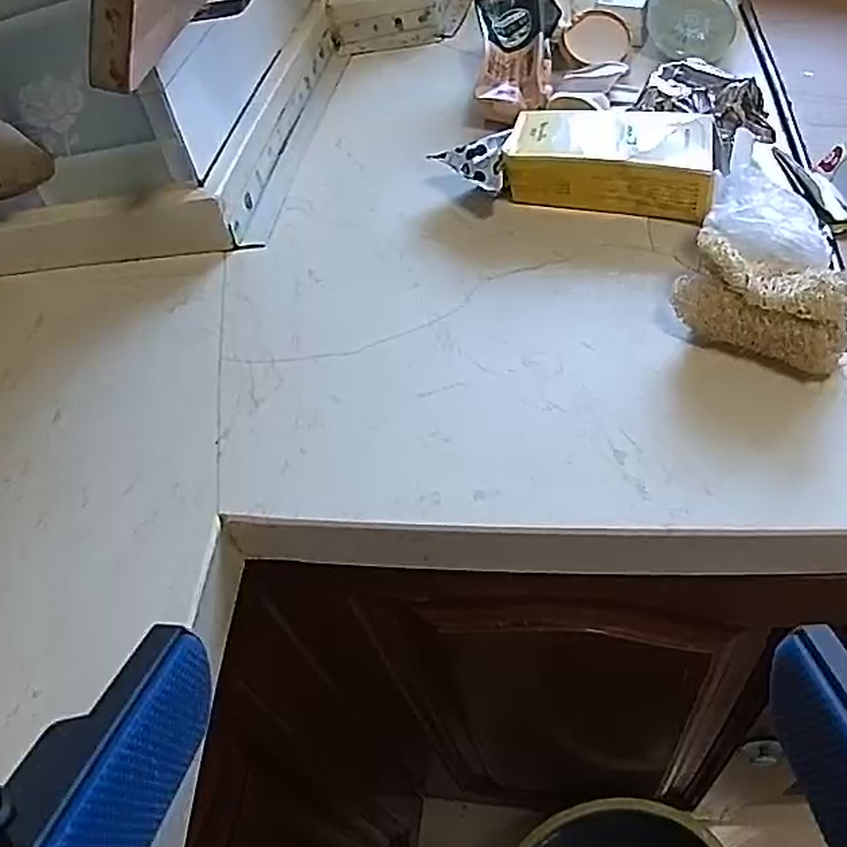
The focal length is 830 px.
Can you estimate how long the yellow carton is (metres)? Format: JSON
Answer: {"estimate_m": 0.112}
